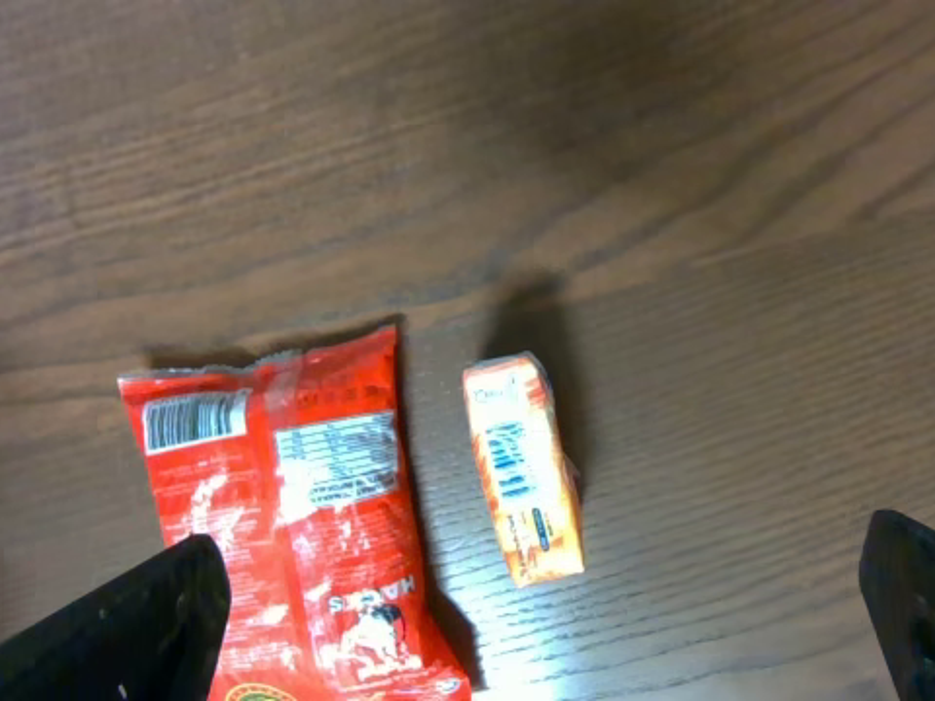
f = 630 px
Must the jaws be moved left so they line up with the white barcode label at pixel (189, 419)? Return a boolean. True
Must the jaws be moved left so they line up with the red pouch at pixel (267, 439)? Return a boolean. True
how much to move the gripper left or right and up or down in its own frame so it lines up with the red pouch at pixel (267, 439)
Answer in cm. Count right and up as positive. -9.6, -5.6
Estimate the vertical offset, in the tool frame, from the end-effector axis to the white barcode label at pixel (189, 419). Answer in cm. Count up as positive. -5.1
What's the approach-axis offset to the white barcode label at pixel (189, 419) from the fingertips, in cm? 13.0
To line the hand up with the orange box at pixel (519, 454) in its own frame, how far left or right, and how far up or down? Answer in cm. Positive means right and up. -0.4, -4.7
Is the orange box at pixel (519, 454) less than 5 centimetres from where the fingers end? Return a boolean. False
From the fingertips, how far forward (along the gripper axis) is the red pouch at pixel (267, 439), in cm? 12.4
